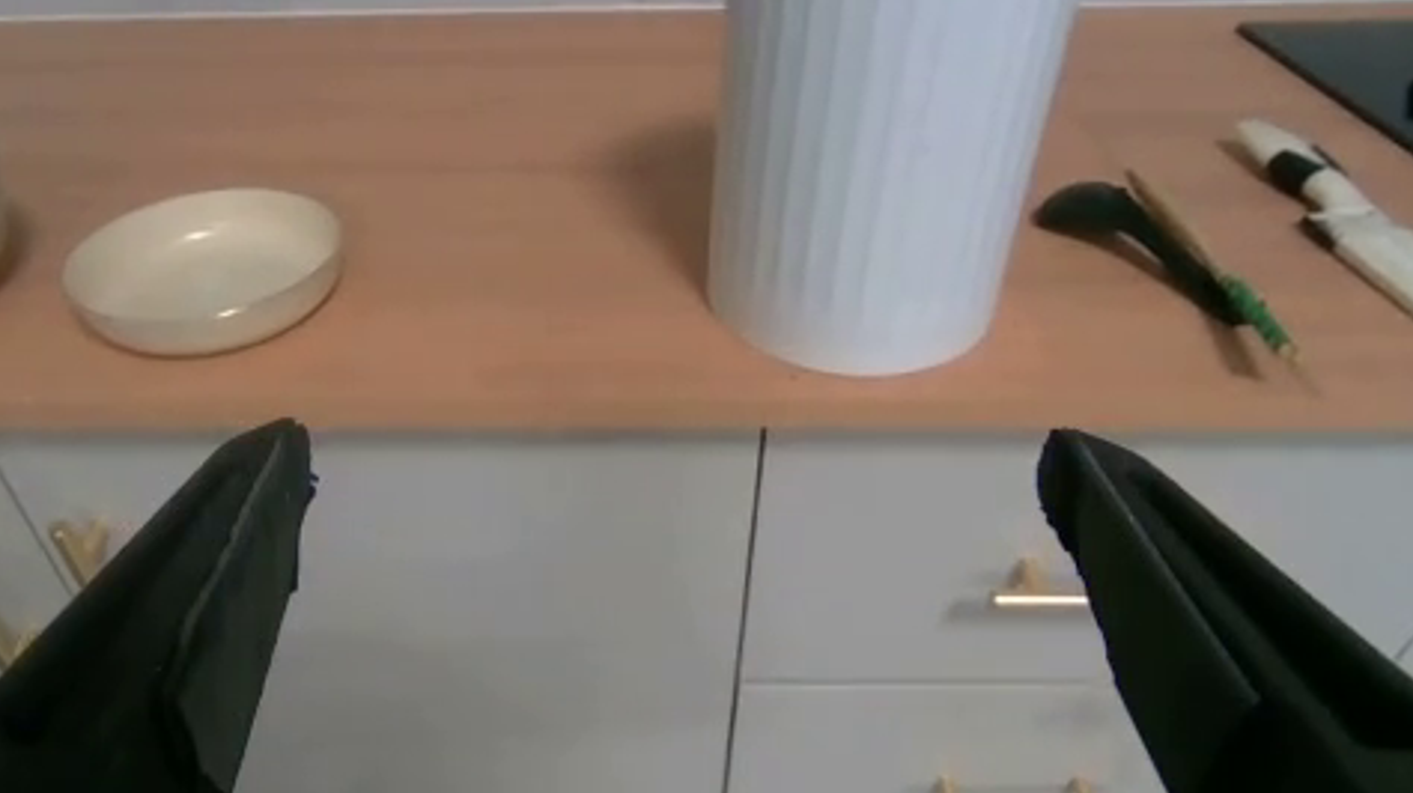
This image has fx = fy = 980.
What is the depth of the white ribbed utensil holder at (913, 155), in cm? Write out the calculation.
Physical span ≈ 13.3 cm
Endpoints: (716, 141), (1034, 164)
Span in pixels = √((1034 - 716)² + (164 - 141)²) = 319 px
Distance = focal length × physical span / span in pixels = 980 × 13.3 / 319 = 40.9 cm
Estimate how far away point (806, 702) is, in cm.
61.3
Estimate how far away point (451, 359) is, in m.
0.45
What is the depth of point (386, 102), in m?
0.69
